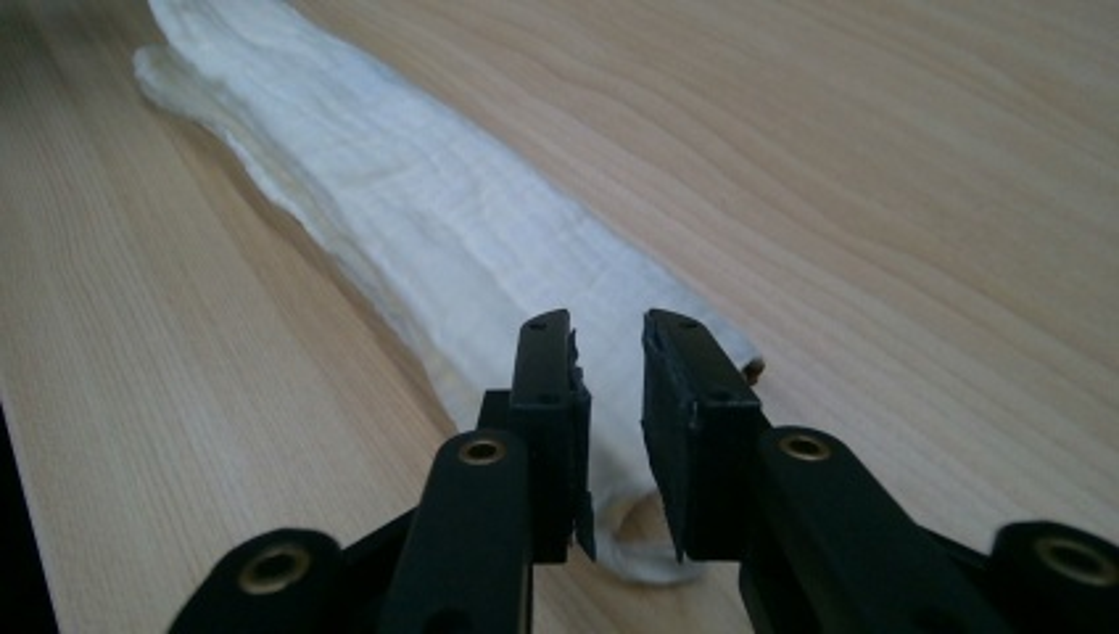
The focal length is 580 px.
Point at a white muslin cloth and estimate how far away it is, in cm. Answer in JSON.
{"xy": [471, 252], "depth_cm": 17.7}
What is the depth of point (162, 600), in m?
0.141
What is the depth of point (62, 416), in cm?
17.3
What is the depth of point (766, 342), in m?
0.167
